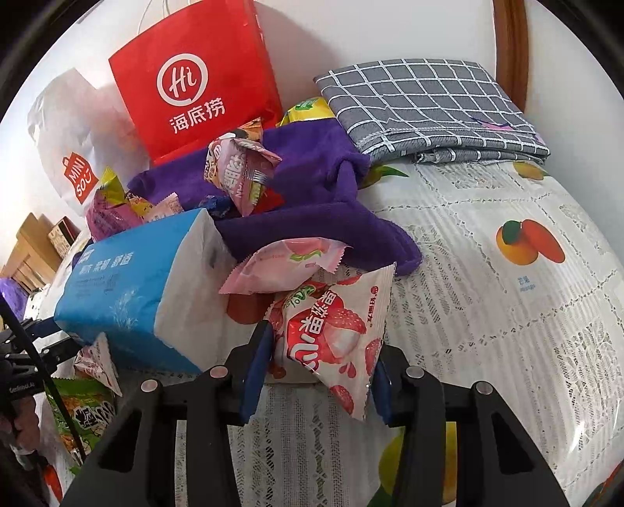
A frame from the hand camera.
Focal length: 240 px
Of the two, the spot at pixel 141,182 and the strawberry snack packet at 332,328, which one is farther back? the spot at pixel 141,182
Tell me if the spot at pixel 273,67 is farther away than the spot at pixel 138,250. yep
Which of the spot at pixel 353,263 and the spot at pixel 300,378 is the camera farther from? the spot at pixel 353,263
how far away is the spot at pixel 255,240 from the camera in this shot 6.1 inches
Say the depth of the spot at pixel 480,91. 10.0 inches
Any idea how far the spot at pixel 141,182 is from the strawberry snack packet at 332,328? 15.5 inches
